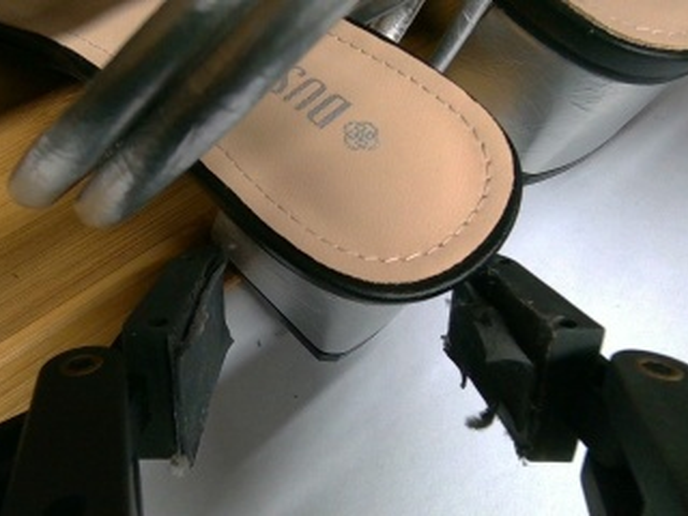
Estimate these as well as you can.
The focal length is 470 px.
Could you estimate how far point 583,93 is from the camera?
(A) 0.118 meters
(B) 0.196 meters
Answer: A
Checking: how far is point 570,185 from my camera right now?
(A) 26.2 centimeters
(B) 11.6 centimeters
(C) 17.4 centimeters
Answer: C
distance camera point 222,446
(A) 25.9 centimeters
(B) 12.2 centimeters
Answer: B
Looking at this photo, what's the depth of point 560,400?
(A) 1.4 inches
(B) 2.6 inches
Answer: B
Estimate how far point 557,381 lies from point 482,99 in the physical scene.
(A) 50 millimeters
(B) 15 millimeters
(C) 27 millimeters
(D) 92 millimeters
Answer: D
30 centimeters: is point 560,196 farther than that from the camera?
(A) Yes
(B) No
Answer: B
